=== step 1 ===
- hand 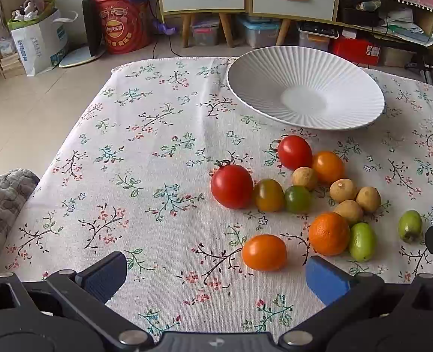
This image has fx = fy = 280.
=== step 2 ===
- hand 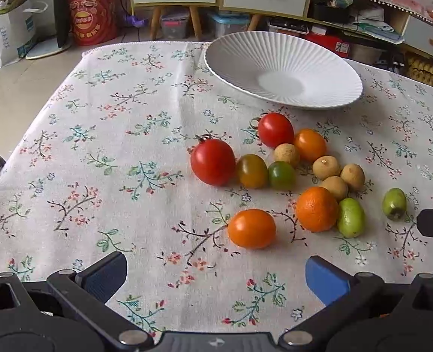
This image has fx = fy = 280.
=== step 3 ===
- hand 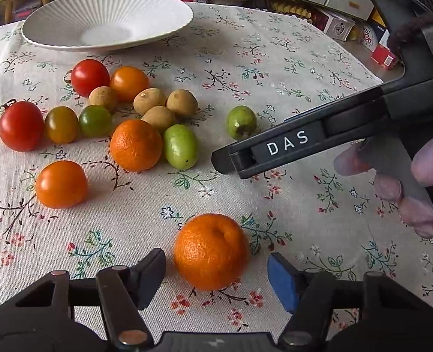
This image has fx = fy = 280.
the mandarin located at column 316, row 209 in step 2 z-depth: 202 millimeters
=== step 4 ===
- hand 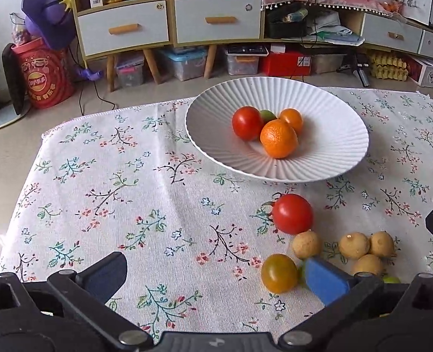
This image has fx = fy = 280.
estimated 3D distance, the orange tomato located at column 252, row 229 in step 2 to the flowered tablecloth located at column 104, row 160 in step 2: 156 millimeters
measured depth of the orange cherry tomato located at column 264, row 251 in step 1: 203 millimeters
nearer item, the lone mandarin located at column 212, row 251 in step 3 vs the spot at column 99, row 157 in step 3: The lone mandarin located at column 212, row 251 in step 3
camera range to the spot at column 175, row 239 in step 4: 236 millimeters
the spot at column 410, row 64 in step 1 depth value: 1081 millimeters
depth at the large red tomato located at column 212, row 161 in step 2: 227 millimeters
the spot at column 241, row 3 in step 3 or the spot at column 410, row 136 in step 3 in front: The spot at column 410, row 136 in step 3
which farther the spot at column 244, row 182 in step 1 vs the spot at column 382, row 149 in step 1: The spot at column 382, row 149 in step 1
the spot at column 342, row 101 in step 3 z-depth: 113 millimeters
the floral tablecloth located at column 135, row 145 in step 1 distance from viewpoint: 321 millimeters
